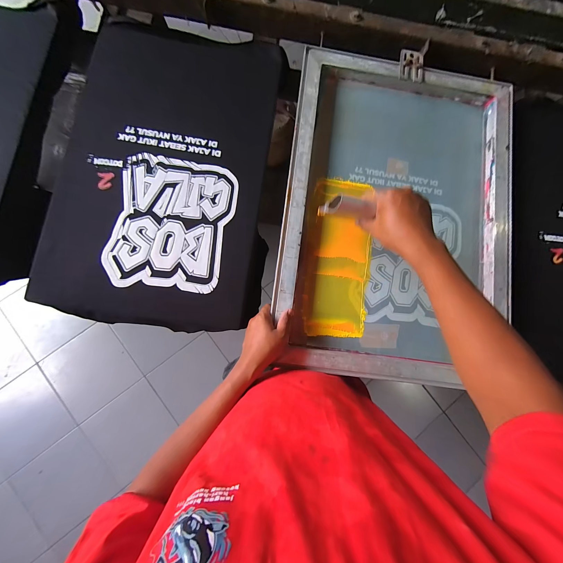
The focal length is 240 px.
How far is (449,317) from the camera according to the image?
0.304 m

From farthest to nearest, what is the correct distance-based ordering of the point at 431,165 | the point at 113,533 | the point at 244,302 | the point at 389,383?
the point at 389,383
the point at 431,165
the point at 244,302
the point at 113,533

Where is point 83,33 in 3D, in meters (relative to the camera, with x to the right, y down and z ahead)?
(-0.468, -0.585, 0.561)

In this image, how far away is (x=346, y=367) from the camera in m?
0.441

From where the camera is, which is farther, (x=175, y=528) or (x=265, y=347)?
(x=265, y=347)

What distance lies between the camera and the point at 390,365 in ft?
1.451

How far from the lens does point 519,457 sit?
0.735 feet

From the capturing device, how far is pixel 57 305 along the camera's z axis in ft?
1.415

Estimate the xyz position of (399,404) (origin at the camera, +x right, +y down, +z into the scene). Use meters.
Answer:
(0.742, 0.771, 1.491)

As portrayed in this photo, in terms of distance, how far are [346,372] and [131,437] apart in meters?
1.423

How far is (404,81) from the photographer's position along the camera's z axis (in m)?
0.522

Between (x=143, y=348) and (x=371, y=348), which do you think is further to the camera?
(x=143, y=348)

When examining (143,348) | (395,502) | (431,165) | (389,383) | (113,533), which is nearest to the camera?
(395,502)

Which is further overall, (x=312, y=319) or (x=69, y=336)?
(x=69, y=336)

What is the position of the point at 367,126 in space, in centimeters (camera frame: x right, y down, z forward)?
(18.7, -33.6, 51.3)

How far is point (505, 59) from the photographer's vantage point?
0.531 m

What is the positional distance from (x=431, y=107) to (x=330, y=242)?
41.3 cm

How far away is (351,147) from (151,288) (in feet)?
1.657

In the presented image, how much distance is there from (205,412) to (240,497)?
0.160m

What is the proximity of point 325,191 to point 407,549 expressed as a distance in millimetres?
506

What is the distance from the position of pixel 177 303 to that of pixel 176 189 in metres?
0.229

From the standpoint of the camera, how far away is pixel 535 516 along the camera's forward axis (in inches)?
7.27

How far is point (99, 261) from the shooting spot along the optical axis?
0.448 metres
